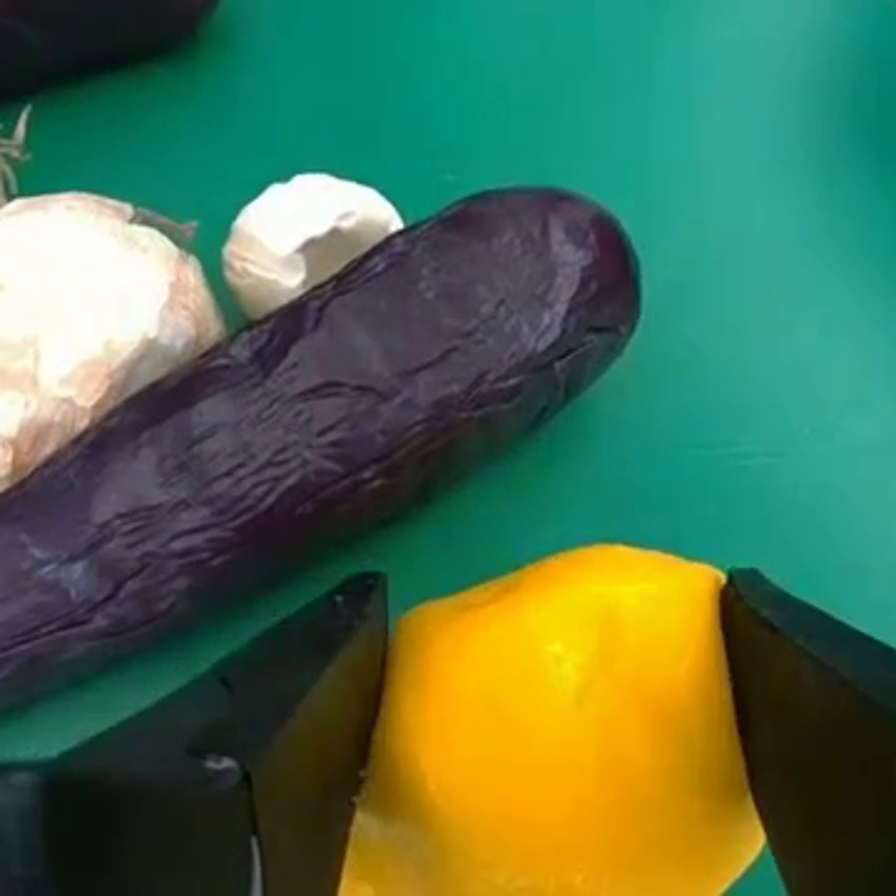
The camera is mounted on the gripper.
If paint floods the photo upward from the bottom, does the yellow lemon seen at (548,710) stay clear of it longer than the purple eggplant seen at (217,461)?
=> No
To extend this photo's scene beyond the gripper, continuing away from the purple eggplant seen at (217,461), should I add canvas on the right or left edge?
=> Right
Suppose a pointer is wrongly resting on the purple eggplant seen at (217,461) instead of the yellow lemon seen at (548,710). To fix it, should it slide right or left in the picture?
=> Right
